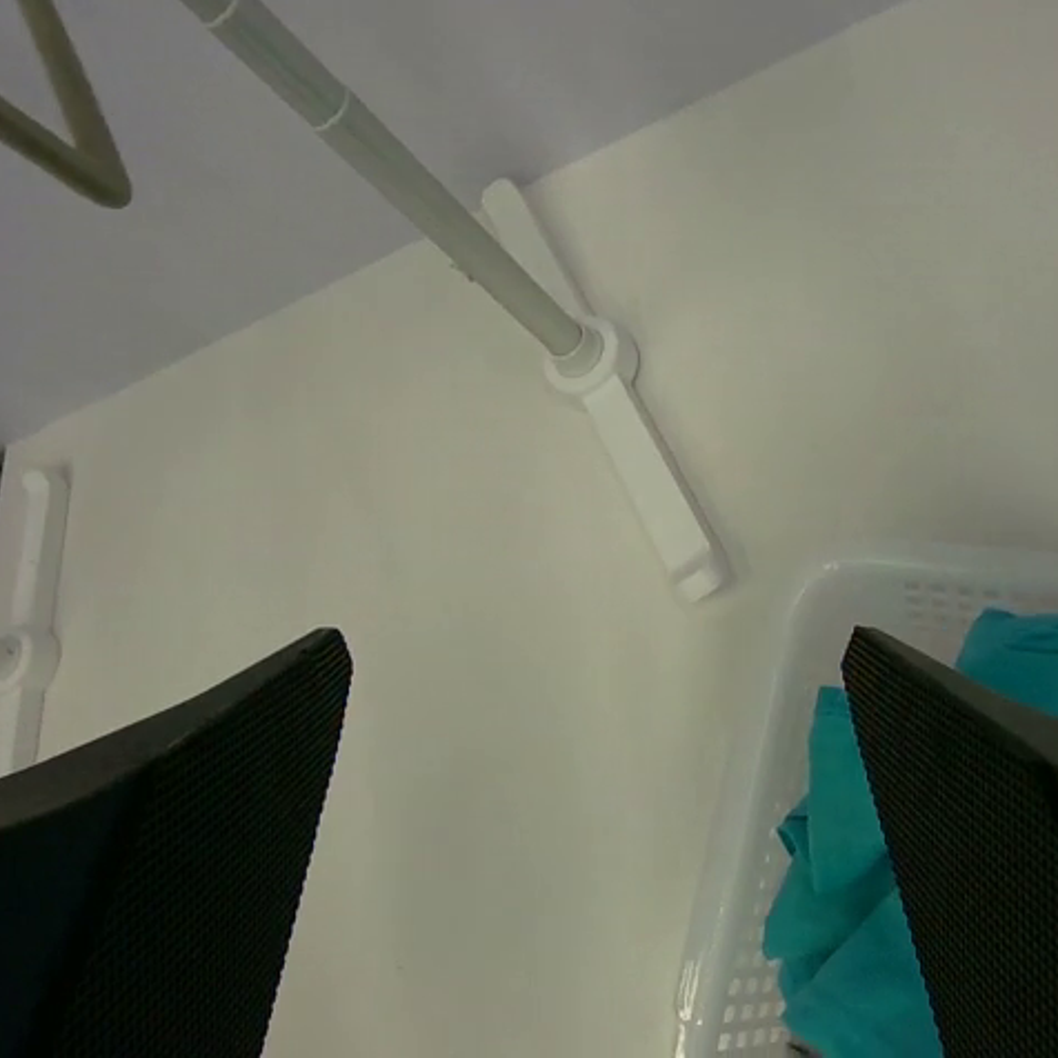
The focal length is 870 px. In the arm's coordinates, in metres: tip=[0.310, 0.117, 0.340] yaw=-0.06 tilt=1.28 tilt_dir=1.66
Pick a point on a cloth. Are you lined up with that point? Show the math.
Cloth: at (836, 925)
Going straight down, the gripper lands at: (835, 770)
Offset right in the image ≈ -0.010 m
Offset up in the image ≈ -0.055 m
Image right, in the arm's axes = (cos(yaw), sin(yaw)) = (cos(-0.06), sin(-0.06)) = (0.998, -0.060)
Image up, in the arm's axes = (-sin(yaw), cos(yaw)) = (0.060, 0.998)
Move = offset right · image right + offset up · image up = -0.010 · (0.998, -0.060) + (-0.055) · (0.060, 0.998) = (-0.013, -0.054) m
New position = tip + move = (0.310, 0.117) + (-0.013, -0.054) = (0.297, 0.063) m
Distance to move = √((-0.013)² + (-0.054)²) = 0.056 m
Lined up (within 0.02 m)? 0.056 ≥ 0.02, so no
